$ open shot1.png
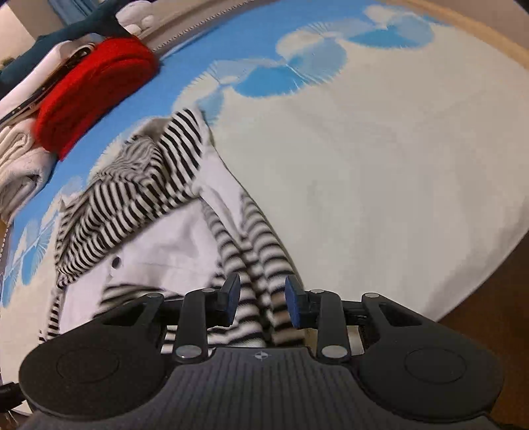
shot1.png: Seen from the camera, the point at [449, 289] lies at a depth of 7.8 in.
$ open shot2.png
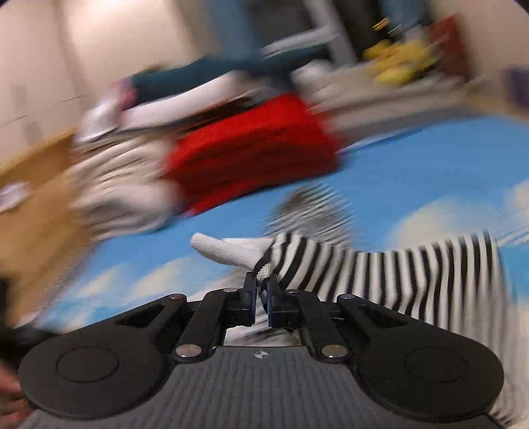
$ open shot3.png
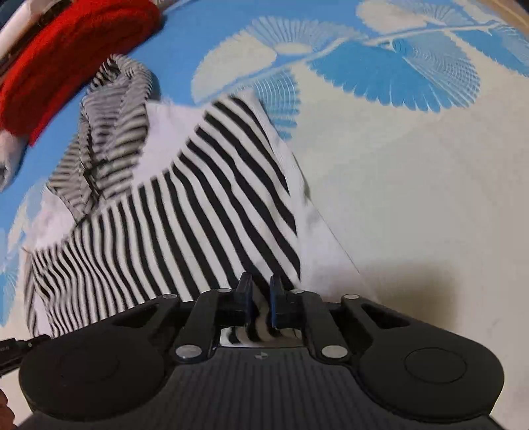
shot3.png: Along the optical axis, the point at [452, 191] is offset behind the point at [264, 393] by 4.9 in.
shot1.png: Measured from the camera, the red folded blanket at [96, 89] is 26.4 in away.
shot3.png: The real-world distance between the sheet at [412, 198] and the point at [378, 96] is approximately 4.7 in.
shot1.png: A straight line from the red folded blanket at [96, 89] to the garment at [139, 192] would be 28.0 in long.
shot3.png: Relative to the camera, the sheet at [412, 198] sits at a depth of 6.9 in.
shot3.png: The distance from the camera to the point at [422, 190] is 6.9 in.
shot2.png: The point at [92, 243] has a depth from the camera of 41.7 in.
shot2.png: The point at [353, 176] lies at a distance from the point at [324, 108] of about 23.3 in.
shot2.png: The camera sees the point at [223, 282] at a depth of 19.3 in.
